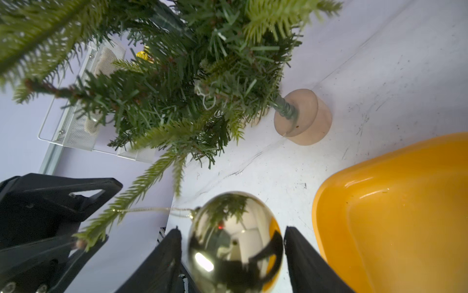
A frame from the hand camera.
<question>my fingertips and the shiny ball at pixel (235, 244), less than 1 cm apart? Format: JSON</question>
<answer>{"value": false}</answer>
